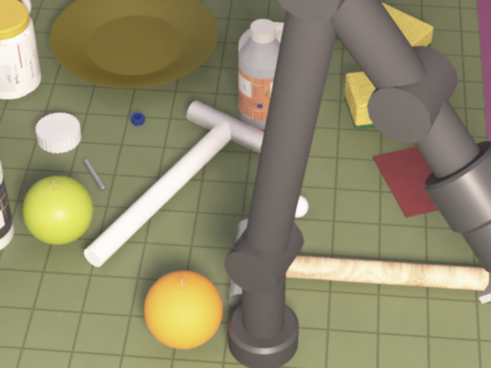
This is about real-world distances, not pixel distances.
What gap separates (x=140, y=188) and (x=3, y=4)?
30.0 cm

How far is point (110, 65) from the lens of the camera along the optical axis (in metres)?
1.594

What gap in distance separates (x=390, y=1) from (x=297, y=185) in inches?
27.26

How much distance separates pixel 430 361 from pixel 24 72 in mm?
630

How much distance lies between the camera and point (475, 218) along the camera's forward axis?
0.994 meters

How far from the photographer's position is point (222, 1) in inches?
66.95

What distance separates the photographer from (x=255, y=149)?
4.816ft

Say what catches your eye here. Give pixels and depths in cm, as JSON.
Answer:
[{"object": "plate", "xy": [133, 41], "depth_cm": 163.1}]

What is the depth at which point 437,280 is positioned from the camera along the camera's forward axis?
4.304 ft

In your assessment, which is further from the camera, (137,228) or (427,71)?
(137,228)

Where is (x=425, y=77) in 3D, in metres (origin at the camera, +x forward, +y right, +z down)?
(0.983, 0.146, -0.087)

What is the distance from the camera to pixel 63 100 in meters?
1.551

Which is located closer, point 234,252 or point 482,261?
point 482,261

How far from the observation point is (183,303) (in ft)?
4.009

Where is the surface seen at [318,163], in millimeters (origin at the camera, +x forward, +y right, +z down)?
(1468, 89, -25)

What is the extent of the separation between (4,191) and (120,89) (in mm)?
283

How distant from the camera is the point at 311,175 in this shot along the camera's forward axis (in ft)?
4.767

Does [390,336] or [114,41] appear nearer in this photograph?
[390,336]
